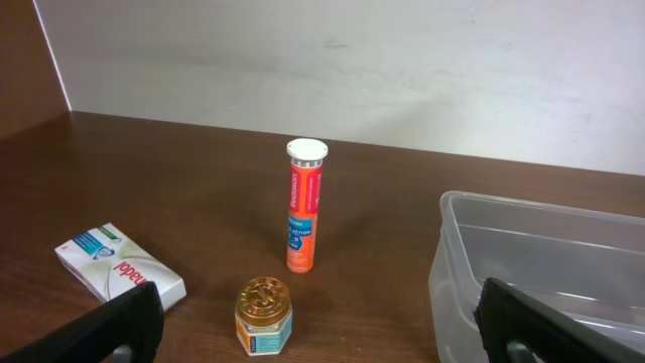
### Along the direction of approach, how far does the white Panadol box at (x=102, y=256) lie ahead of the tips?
Around 0.162 m.

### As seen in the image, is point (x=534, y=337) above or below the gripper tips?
Below.

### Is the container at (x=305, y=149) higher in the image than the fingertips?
Yes.

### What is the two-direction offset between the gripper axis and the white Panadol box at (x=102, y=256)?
0.200 m to the left, 0.117 m down.

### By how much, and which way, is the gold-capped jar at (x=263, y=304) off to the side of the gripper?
0.043 m to the left.

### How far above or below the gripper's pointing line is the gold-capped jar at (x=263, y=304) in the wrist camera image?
0.112 m down.

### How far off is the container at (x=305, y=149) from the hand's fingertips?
Around 0.192 m.

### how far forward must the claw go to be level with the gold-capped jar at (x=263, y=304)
Around 0.104 m.

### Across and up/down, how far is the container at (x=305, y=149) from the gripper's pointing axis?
0.015 m to the left, 0.025 m down.

